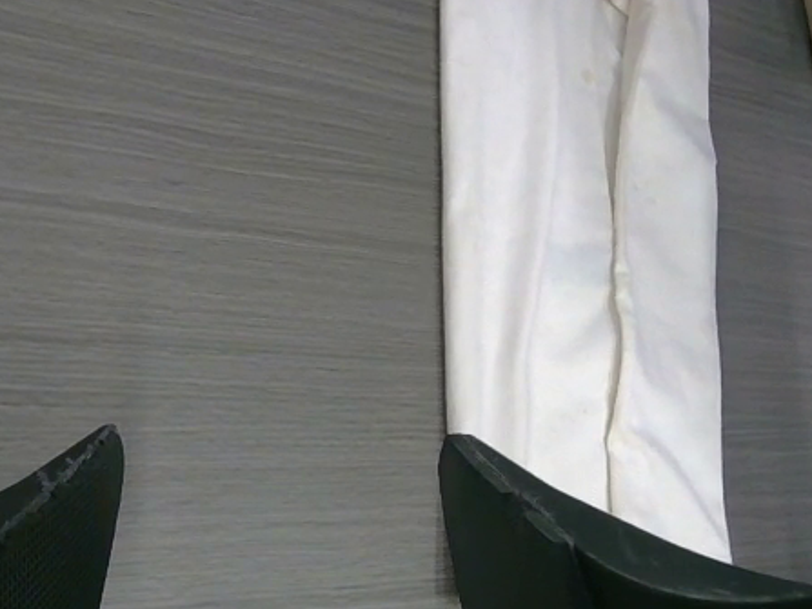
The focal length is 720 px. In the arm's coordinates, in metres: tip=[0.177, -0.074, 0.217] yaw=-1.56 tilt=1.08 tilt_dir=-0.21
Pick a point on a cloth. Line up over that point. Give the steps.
Cloth: at (578, 144)
Where the gripper would land: (121, 461)
Error right in the image ≈ 0.292 m
Error up in the image ≈ 0.212 m
Image right, in the arm's axes = (cos(yaw), sin(yaw)) = (cos(-1.56), sin(-1.56)) = (0.011, -1.000)
Image up, in the arm's axes = (-sin(yaw), cos(yaw)) = (1.000, 0.011)
Move = error right * image right + error up * image up = 0.292 * (0.011, -1.000) + 0.212 * (1.000, 0.011) = (0.215, -0.290) m
New position = tip + move = (0.177, -0.074) + (0.215, -0.290) = (0.392, -0.364) m
Distance to move = sqrt(0.215^2 + (-0.290)^2) = 0.361 m
Lined up before moving (within 0.02 m)? 0.361 >= 0.02, so no
